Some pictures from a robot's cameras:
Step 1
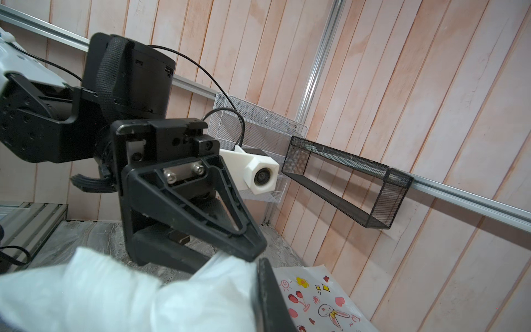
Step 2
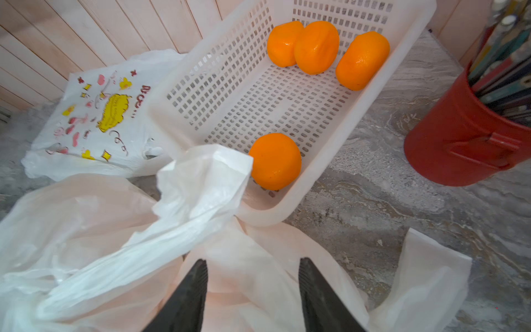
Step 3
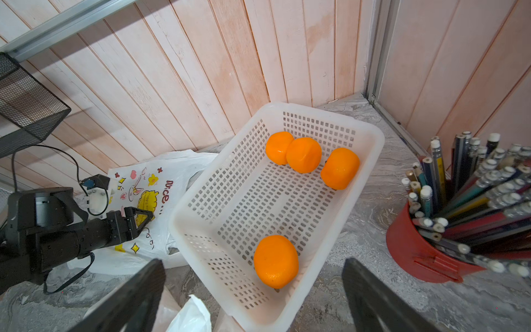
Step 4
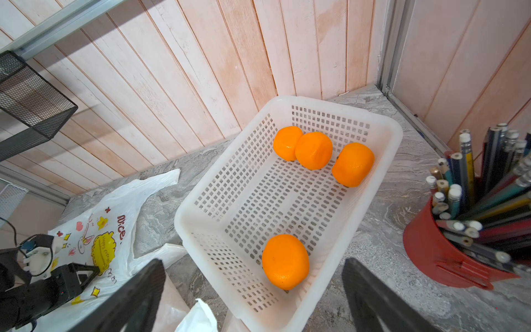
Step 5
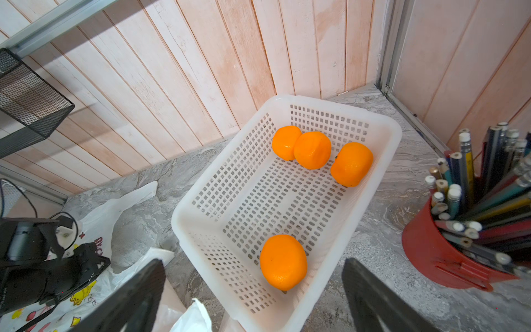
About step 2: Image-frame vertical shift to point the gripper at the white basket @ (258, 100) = up
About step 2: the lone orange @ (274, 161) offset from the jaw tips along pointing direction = 15 centimetres
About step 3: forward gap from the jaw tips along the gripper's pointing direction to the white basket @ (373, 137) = 24 centimetres
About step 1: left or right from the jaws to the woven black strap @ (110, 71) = left
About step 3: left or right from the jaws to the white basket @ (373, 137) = right
